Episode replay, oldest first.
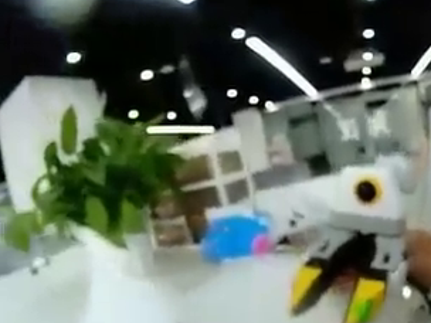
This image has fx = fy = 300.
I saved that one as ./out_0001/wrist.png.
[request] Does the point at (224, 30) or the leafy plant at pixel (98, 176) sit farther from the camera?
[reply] the point at (224, 30)
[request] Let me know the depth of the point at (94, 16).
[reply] 9.2ft
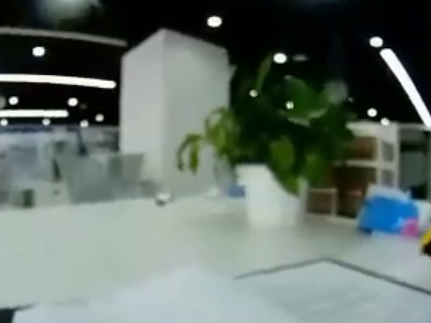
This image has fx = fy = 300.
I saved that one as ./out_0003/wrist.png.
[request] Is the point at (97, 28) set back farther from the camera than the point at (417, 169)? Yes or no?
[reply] no
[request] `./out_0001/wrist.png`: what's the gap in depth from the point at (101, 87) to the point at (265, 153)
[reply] 3.7ft
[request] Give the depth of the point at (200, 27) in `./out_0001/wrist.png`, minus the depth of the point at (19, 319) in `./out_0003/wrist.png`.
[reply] 11.2ft
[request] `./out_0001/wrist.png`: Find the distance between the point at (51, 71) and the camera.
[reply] 11.3ft
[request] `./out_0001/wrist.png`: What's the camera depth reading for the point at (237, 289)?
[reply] 1.3ft
